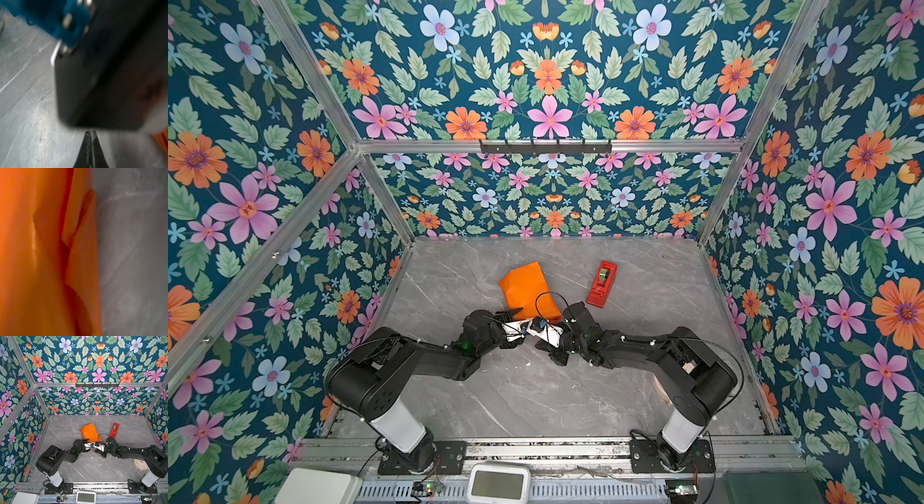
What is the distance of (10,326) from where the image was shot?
0.225 feet

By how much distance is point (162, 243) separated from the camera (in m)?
0.136

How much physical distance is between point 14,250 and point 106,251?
8.2 centimetres

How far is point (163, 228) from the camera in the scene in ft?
0.452

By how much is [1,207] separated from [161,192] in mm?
99

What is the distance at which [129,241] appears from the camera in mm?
143

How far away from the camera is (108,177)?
6.30 inches

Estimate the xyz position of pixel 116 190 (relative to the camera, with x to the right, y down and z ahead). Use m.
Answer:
(0.021, -0.040, 0.155)

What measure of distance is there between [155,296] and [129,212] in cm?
4.8

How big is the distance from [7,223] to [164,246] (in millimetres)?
90

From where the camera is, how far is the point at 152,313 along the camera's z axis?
0.130 m

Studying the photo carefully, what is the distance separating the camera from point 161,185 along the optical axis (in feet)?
0.473

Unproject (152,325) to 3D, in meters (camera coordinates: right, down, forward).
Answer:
(0.031, 0.034, 0.129)

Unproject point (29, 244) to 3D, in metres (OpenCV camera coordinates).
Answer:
(-0.019, -0.002, 0.072)

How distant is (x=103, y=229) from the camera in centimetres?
15.2

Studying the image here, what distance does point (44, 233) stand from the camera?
76 millimetres
